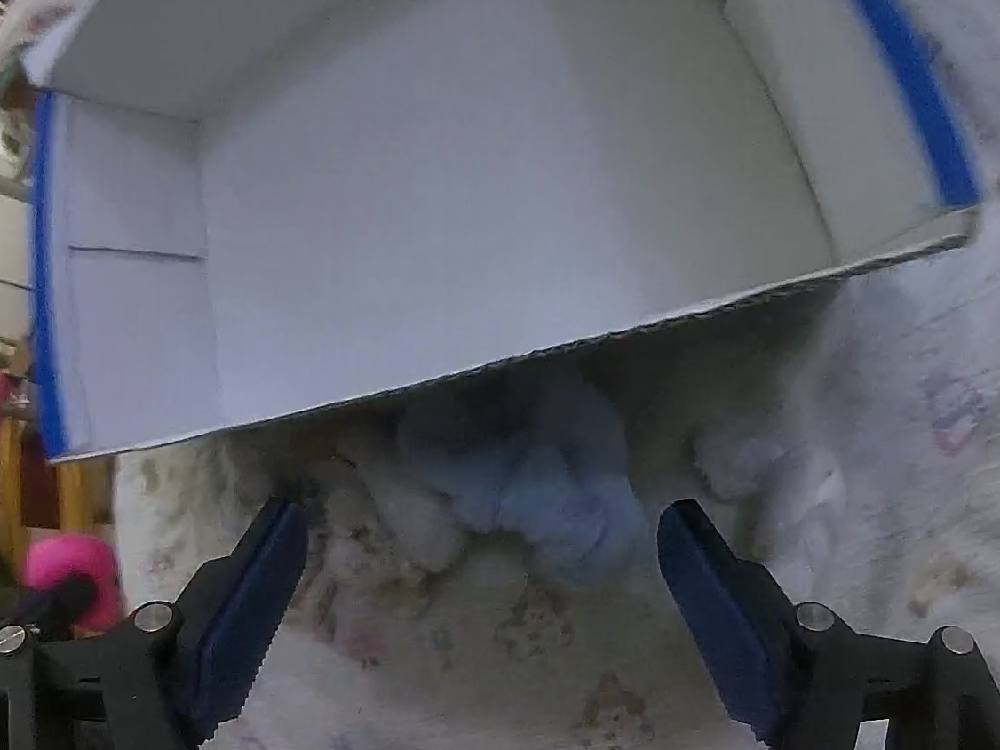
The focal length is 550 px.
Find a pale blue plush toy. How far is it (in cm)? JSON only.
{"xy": [542, 468], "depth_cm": 15.5}
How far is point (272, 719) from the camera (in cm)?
23.8
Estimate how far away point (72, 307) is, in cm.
22.9
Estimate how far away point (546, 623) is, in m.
0.183
